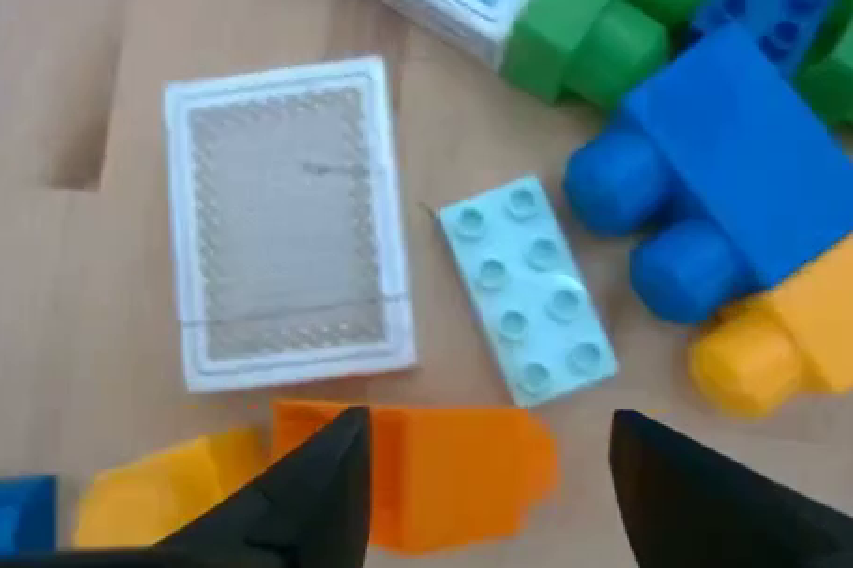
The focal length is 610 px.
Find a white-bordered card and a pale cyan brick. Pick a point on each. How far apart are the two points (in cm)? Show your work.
White-bordered card: pixel (290, 223), depth ≈ 16.8 cm
Pale cyan brick: pixel (526, 292), depth ≈ 17.2 cm
Gap in the image plane ≈ 6.8 cm
Depth gap = 17.2 - 16.8 = 0.4 cm
Distance = sqrt(gap in the image plane^2 + depth gap^2) = sqrt(6.8^2 + 0.4^2) = 6.8 cm
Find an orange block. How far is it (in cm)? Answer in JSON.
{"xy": [448, 475], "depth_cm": 13.3}
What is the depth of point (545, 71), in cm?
17.2
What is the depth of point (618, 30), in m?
0.159
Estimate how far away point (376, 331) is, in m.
0.163
